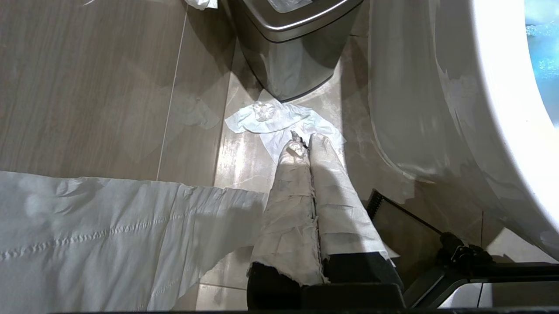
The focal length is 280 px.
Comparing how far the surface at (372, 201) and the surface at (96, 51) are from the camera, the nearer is the surface at (96, 51).
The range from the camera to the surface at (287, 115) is 658mm.
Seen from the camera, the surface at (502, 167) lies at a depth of 240mm.
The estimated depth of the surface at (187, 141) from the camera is 471mm.
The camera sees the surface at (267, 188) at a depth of 661mm.
